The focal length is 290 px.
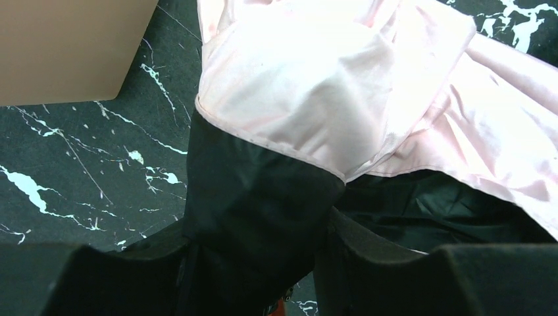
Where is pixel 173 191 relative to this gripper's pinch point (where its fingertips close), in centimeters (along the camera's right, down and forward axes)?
(-5.3, -0.1, 0.8)

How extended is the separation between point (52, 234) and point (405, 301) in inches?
7.72

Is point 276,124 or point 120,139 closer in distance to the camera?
point 276,124

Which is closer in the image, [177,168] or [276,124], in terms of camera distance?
[276,124]

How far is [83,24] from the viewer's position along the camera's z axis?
0.10 meters

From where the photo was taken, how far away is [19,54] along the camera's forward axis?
0.278ft

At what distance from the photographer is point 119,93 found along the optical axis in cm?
14.6

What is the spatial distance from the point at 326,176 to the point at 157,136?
0.332 feet

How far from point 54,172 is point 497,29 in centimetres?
23.9

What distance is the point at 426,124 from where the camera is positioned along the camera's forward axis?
123 millimetres

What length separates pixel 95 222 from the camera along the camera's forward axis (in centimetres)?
16.4

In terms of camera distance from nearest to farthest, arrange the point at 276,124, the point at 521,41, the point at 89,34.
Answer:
the point at 276,124
the point at 89,34
the point at 521,41

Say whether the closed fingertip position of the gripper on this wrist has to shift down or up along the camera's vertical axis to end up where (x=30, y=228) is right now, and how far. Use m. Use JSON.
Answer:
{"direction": "down", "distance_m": 0.022}

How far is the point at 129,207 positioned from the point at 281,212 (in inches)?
4.50

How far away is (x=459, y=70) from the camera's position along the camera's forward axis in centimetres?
12.0

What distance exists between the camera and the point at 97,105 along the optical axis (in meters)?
0.15

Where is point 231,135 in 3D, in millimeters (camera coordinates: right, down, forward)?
(-12, -7, 81)

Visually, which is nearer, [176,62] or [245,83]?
[245,83]

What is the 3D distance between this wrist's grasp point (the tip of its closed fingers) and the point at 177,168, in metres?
0.05

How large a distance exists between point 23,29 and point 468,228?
0.647 ft

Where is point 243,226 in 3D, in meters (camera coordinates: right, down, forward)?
(-0.009, 0.019, 0.083)

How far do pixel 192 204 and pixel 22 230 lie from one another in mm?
150

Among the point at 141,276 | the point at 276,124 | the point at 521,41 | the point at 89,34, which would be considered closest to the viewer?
the point at 141,276

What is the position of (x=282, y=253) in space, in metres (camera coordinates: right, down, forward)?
(0.003, 0.029, 0.088)

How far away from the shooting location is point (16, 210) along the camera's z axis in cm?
16.5

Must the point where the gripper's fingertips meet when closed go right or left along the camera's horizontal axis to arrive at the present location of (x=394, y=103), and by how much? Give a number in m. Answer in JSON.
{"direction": "right", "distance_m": 0.050}

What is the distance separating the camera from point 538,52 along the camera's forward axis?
13.2 cm
